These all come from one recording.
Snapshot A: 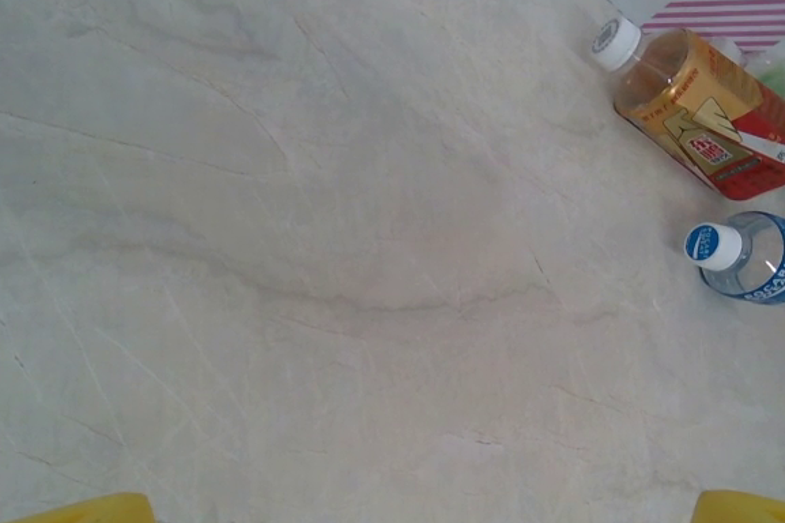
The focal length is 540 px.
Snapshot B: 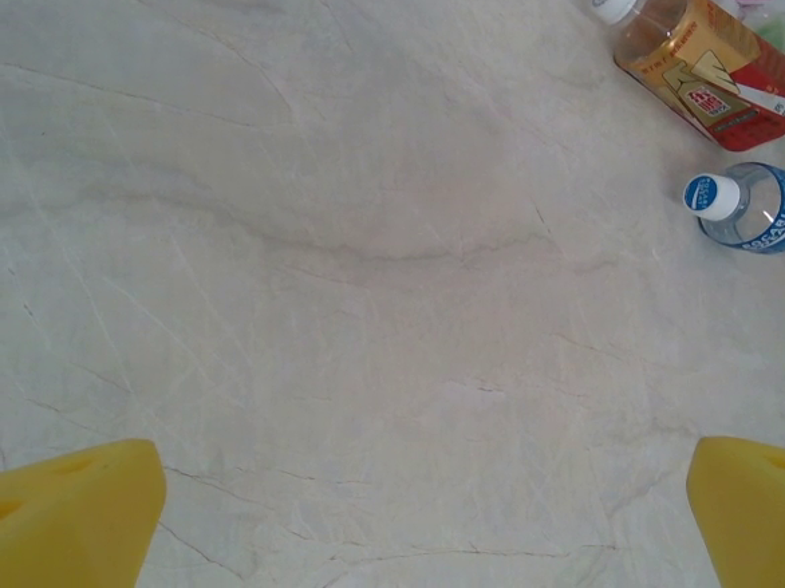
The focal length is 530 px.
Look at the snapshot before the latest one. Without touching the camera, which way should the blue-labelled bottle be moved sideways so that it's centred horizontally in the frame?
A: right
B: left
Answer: B: left
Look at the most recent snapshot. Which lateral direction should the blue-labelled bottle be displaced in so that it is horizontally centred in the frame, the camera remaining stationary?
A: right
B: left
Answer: B: left
